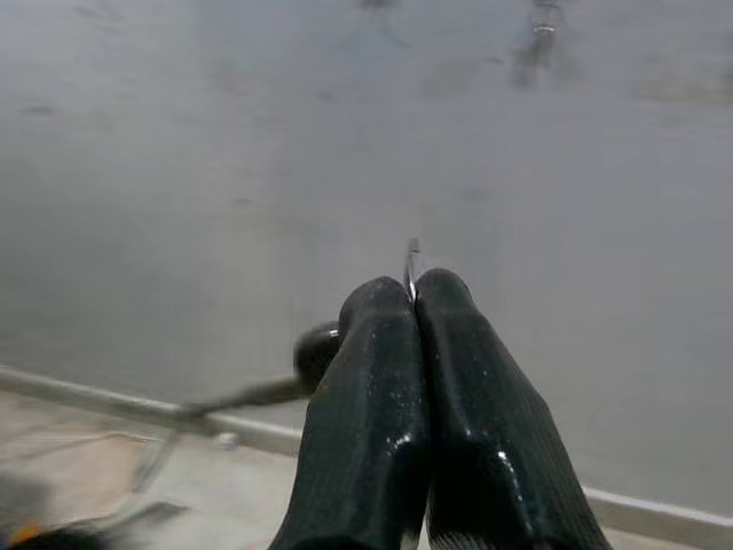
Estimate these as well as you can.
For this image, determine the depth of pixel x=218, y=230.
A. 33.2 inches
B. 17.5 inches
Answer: A
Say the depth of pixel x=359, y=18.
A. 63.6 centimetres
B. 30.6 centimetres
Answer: A
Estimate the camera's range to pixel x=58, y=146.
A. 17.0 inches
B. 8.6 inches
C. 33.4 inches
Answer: C
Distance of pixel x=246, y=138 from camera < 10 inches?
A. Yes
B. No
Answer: B
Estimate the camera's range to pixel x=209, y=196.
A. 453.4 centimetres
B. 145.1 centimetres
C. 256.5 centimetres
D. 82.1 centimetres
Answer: D
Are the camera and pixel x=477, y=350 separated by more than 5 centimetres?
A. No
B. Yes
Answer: B
